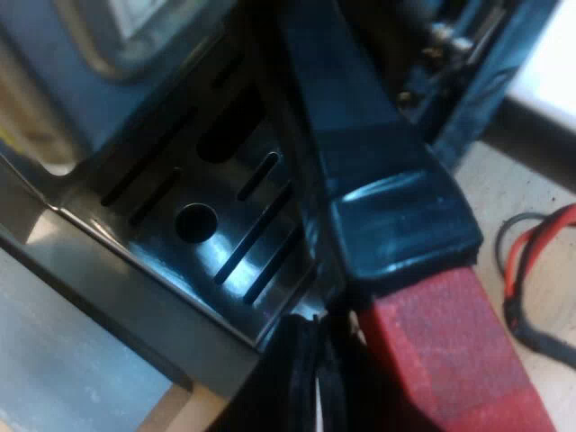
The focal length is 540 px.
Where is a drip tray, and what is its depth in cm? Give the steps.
Position in the image: (193, 226)
Edges: (142, 124), (308, 273)
Apparent span = √((308 - 142)² + (273 - 124)²) = 223 px
Actual span ≈ 10.9 cm
Distance = focal length · actual span / apparent span = 540 · 10.9 / 223 = 26.4 cm
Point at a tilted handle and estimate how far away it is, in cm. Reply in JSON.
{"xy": [379, 171], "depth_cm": 9.6}
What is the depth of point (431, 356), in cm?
8.4
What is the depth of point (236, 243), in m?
0.242
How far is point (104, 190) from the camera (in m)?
0.251
